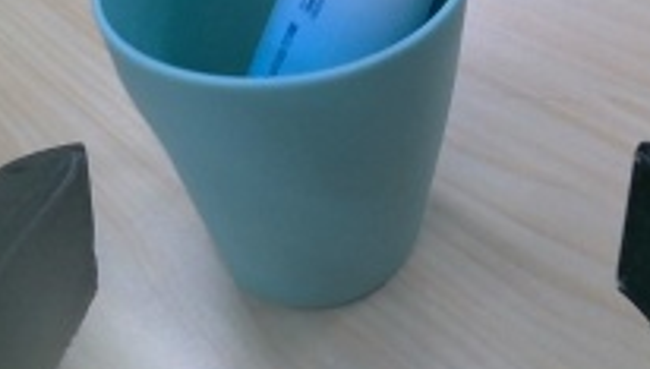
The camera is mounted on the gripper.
camera proximity pixel (x=45, y=99) vs pixel (x=124, y=200):
pixel (x=124, y=200)
camera proximity pixel (x=563, y=234) vs pixel (x=645, y=298):
pixel (x=645, y=298)
camera proximity pixel (x=421, y=298) vs pixel (x=358, y=134):
pixel (x=358, y=134)
pixel (x=250, y=55) depth estimate:
217 millimetres
